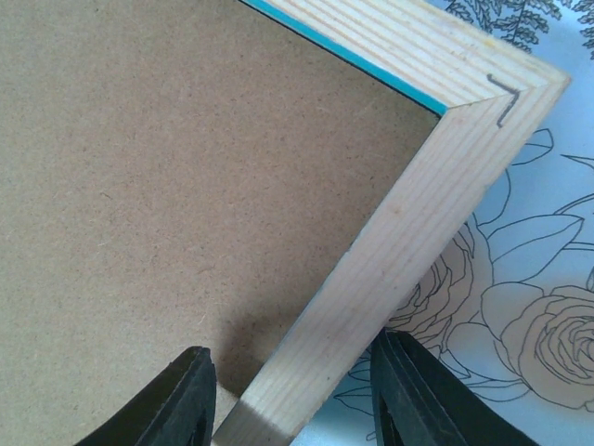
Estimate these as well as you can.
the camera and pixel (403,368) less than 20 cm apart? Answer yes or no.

yes

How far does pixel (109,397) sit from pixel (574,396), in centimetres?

12.0 cm

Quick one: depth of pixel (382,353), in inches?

3.3 in

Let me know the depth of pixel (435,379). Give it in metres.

0.068 m

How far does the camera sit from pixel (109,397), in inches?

4.6 in

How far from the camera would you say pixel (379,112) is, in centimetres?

9.6 cm

